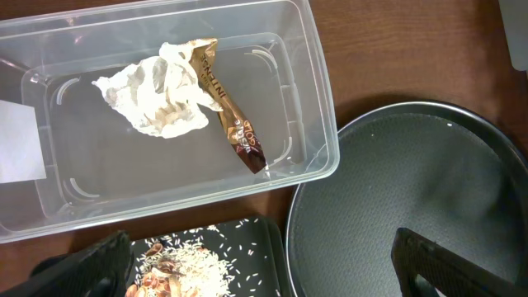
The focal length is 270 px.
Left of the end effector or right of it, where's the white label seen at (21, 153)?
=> left
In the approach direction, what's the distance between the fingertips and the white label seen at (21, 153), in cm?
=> 17.0
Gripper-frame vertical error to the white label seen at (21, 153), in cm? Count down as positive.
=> 5.1
